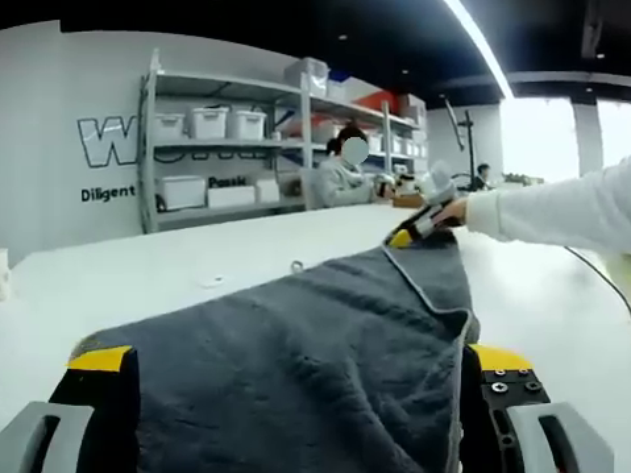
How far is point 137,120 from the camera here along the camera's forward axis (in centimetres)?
202.4

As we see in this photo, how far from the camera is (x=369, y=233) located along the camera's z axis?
0.783 meters

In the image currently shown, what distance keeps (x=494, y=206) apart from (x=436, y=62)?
4.268m

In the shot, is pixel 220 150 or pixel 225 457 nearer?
pixel 225 457

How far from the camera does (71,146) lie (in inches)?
63.49

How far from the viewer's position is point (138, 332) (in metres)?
0.243

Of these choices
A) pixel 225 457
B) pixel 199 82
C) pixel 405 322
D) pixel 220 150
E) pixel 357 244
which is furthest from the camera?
pixel 220 150

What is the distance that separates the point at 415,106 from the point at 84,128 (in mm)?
5107

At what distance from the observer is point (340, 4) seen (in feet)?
6.885

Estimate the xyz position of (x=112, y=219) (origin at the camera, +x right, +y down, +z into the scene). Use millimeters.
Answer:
(-1796, -140, 2004)

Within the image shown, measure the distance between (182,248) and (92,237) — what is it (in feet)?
6.669

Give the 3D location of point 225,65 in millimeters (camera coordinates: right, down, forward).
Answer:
(-965, -1890, 2549)

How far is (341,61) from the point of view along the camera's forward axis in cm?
346.7

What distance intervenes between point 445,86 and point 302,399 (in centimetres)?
574.2

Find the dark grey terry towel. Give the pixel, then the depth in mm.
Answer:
(306, 361), 221 mm

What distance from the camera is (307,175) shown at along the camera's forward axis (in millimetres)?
1869

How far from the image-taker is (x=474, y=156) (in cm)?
528.1

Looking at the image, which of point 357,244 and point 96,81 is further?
point 96,81
